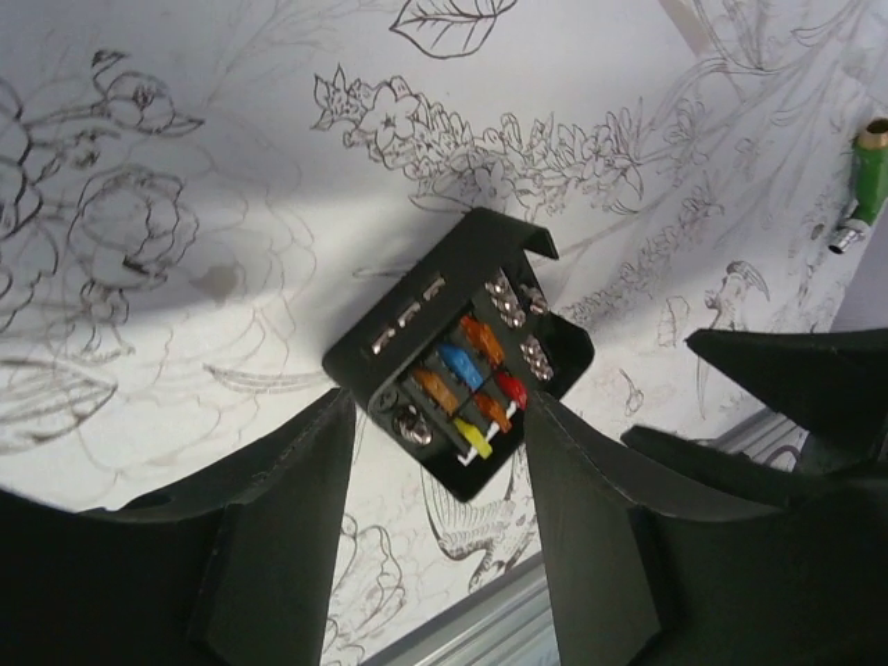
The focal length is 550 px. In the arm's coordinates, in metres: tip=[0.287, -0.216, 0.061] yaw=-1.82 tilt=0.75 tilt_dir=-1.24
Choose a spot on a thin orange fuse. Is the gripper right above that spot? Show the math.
Thin orange fuse: pixel (433, 385)
Spot straight below the gripper: (327, 326)
Offset right in the picture ≈ 0.023 m
Offset up in the picture ≈ -0.018 m
Picture right, in the arm's axes = (cos(yaw), sin(yaw)) = (cos(-1.82), sin(-1.82)) = (-0.247, -0.969)
Picture up, in the arm's axes = (-sin(yaw), cos(yaw)) = (0.969, -0.247)
Move = offset right × picture right + offset up × picture up = 0.023 × (-0.247, -0.969) + (-0.018) × (0.969, -0.247) = (-0.023, -0.018) m
Goal = tip + move = (0.287, -0.216) + (-0.023, -0.018) = (0.264, -0.234) m
Length of the move = √((-0.023)² + (-0.018)²) = 0.029 m
Lined up (within 0.02 m)? 0.029 ≥ 0.02, so no
